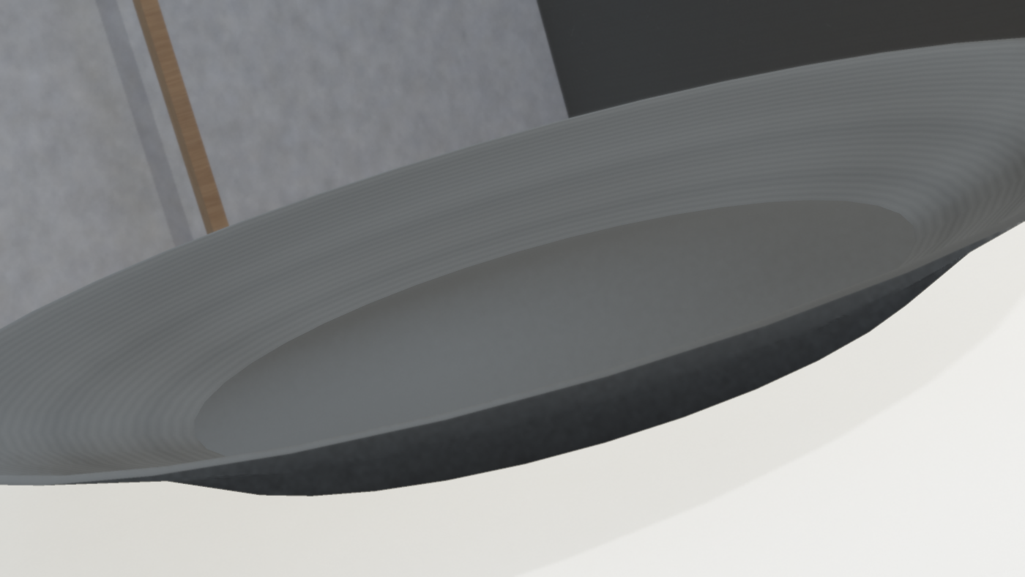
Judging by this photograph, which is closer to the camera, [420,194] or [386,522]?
[386,522]

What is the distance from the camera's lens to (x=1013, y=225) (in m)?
0.236

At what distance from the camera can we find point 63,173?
3561mm

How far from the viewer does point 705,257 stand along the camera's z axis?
1.123 feet

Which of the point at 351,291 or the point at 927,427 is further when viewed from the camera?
the point at 351,291

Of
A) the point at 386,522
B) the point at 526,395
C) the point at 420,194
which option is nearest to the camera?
the point at 526,395

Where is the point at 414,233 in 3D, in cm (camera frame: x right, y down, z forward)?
(-2.1, -1.2, 40.8)

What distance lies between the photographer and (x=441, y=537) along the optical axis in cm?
24.8

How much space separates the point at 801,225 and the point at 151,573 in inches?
5.47

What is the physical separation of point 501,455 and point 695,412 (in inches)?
1.13

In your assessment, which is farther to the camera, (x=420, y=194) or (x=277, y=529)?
(x=420, y=194)

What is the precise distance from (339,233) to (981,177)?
0.480 ft

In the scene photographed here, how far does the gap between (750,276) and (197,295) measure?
0.409ft

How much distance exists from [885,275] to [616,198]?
6.85 inches

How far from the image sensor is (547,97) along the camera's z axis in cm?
463.2

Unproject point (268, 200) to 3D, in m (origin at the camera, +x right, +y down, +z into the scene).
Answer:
(-0.501, -0.180, 3.937)

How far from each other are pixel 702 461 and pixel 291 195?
3775mm

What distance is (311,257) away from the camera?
0.403 m

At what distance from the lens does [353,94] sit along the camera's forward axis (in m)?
4.141

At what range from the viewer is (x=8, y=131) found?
347.7cm

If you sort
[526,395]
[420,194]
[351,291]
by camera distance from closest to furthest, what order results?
[526,395] < [351,291] < [420,194]

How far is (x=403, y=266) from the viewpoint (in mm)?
397

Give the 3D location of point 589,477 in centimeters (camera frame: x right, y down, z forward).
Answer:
(1.0, 2.5, 25.5)
